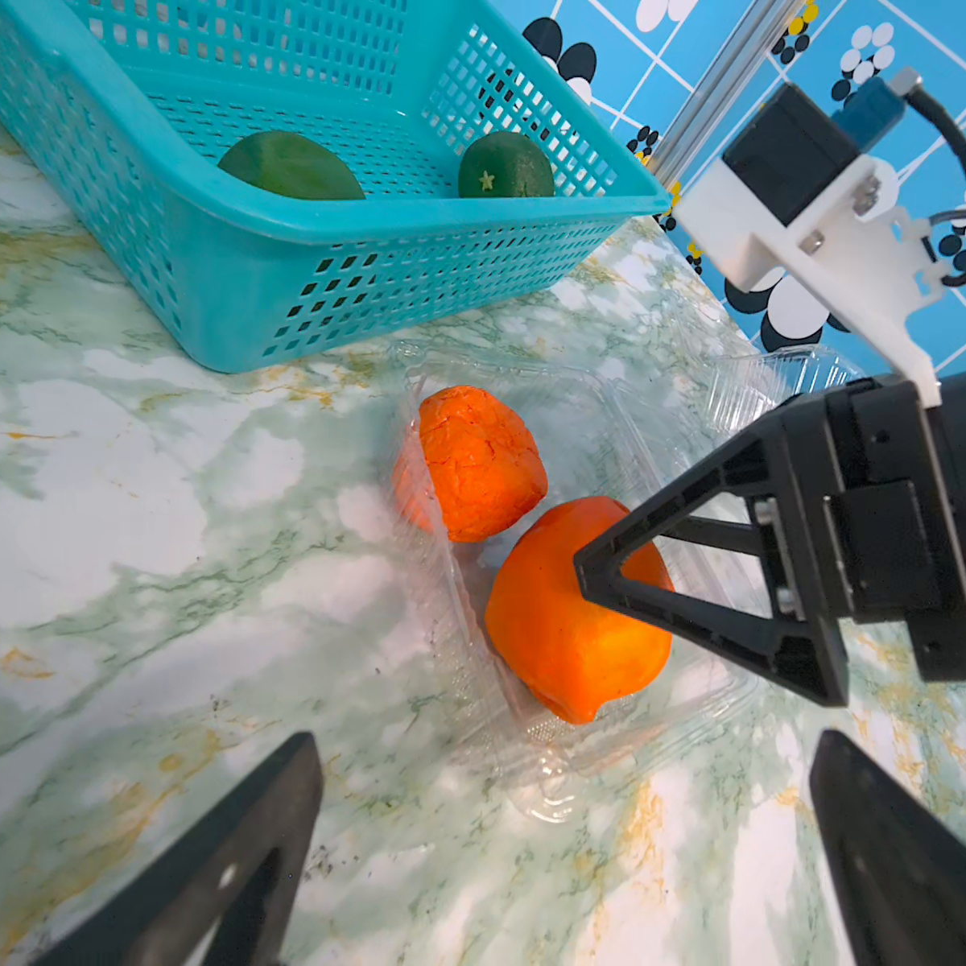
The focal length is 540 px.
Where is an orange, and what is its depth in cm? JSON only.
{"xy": [586, 655], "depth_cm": 19.0}
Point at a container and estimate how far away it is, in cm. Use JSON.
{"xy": [559, 766], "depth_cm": 21.8}
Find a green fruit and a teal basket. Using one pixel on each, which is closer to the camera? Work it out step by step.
Green fruit: pixel (280, 163), depth ≈ 22.9 cm
Teal basket: pixel (124, 88), depth ≈ 14.2 cm
Compare the depths: 14.2 < 22.9
Closer: teal basket
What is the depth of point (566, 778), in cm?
21.7
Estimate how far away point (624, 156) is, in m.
0.41
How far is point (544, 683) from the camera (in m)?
0.20
